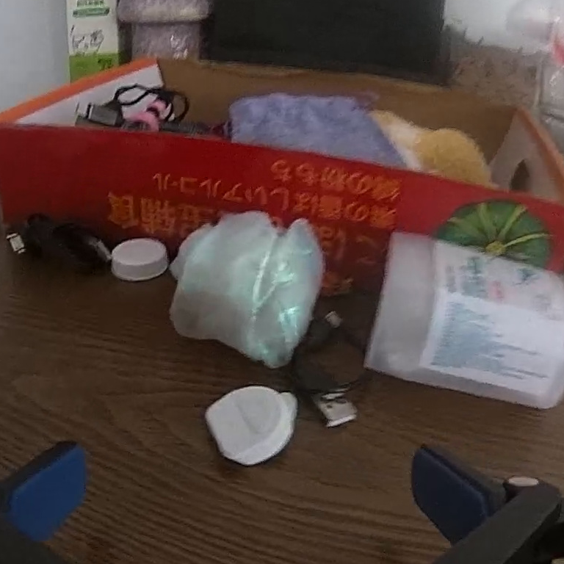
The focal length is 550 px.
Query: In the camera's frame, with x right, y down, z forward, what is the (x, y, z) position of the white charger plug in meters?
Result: [-0.001, 0.036, 0.185]
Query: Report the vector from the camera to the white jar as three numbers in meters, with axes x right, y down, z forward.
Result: [0.083, 0.001, 0.190]
